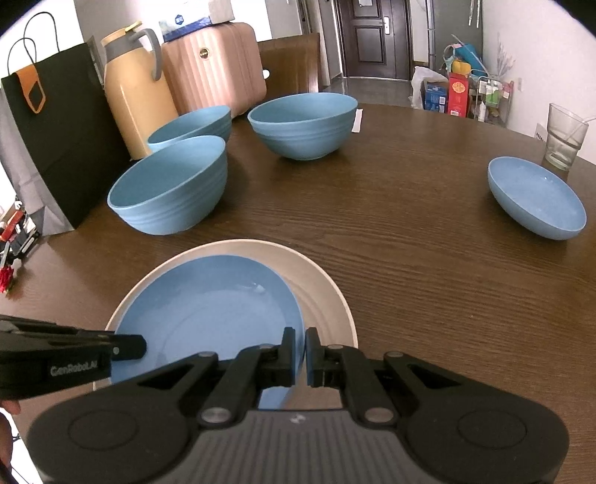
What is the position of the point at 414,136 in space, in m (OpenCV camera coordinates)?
(0.189, -0.217, 0.387)

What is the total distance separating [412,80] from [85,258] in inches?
90.39

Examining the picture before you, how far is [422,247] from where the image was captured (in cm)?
23.3

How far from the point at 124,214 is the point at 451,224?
32.7cm

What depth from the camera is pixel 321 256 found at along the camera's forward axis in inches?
9.59

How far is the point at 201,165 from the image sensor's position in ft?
1.086

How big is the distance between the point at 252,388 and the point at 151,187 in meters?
0.334

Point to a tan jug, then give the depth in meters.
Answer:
(134, 93), 0.405 meters

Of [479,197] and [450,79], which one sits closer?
[479,197]

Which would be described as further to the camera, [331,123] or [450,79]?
[450,79]

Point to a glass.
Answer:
(564,138)

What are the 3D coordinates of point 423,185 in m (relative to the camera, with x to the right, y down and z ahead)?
(0.148, -0.099, 0.294)

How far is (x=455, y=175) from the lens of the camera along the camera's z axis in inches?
11.93

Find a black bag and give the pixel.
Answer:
(56, 138)

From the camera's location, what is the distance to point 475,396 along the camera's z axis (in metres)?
0.056

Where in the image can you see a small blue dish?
(536, 201)

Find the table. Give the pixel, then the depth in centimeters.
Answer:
(410, 261), 22.5 centimeters

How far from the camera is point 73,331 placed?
0.439ft

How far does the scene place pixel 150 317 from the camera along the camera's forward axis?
183 mm

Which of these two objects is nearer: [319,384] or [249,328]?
[319,384]

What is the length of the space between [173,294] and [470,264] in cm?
24.9

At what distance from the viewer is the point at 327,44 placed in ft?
10.294
